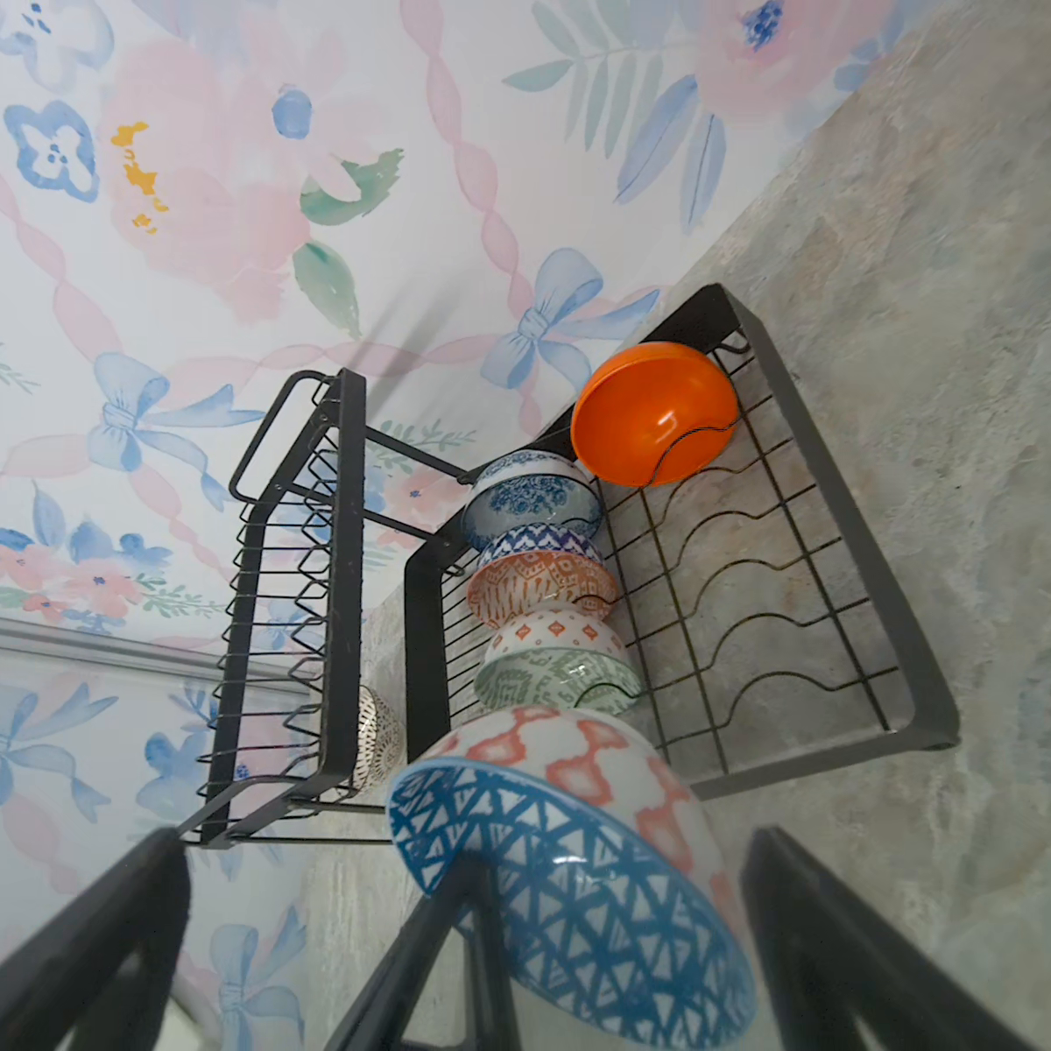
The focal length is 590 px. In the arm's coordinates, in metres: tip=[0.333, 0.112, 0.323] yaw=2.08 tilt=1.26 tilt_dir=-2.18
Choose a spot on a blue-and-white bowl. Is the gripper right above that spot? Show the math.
Blue-and-white bowl: at (532, 487)
Going straight down, the gripper lands at: (1042, 893)
Gap right in the picture ≈ -0.190 m
Gap up in the picture ≈ 0.270 m
Picture right, in the arm's axes = (cos(yaw), sin(yaw)) = (cos(2.08), sin(2.08)) = (-0.487, 0.873)
Picture up, in the arm's axes = (-sin(yaw), cos(yaw)) = (-0.873, -0.487)
Move = gap right × picture right + gap up × picture up = -0.190 × (-0.487, 0.873) + 0.270 × (-0.873, -0.487) = (-0.143, -0.297) m
Target = tip + move = (0.333, 0.112) + (-0.143, -0.297) = (0.190, -0.185) m
Length of the move = √((-0.143)² + (-0.297)²) = 0.330 m
Lined up (within 0.02 m)? 0.330 ≥ 0.02, so no
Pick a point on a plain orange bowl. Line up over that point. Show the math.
Plain orange bowl: at (654, 418)
Going straight down, the gripper lands at: (1042, 893)
Gap right in the picture ≈ -0.093 m
Gap up in the picture ≈ 0.288 m
Picture right, in the arm's axes = (cos(yaw), sin(yaw)) = (cos(2.08), sin(2.08)) = (-0.487, 0.873)
Picture up, in the arm's axes = (-sin(yaw), cos(yaw)) = (-0.873, -0.487)
Move = gap right × picture right + gap up × picture up = -0.093 × (-0.487, 0.873) + 0.288 × (-0.873, -0.487) = (-0.206, -0.221) m
Target = tip + move = (0.333, 0.112) + (-0.206, -0.221) = (0.127, -0.109) m
Length of the move = √((-0.206)² + (-0.221)²) = 0.302 m
Lined up before moving (within 0.02 m)? 0.302 ≥ 0.02, so no
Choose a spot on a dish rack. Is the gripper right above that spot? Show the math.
Dish rack: at (765, 622)
Going straight down, the gripper lands at: (1042, 893)
Gap right in the picture ≈ -0.074 m
Gap up in the picture ≈ 0.139 m
Picture right, in the arm's axes = (cos(yaw), sin(yaw)) = (cos(2.08), sin(2.08)) = (-0.487, 0.873)
Picture up, in the arm's axes = (-sin(yaw), cos(yaw)) = (-0.873, -0.487)
Move = gap right × picture right + gap up × picture up = -0.074 × (-0.487, 0.873) + 0.139 × (-0.873, -0.487) = (-0.085, -0.132) m
Target = tip + move = (0.333, 0.112) + (-0.085, -0.132) = (0.248, -0.020) m
Length of the move = √((-0.085)² + (-0.132)²) = 0.157 m
Lined up (within 0.02 m)? 0.157 ≥ 0.02, so no
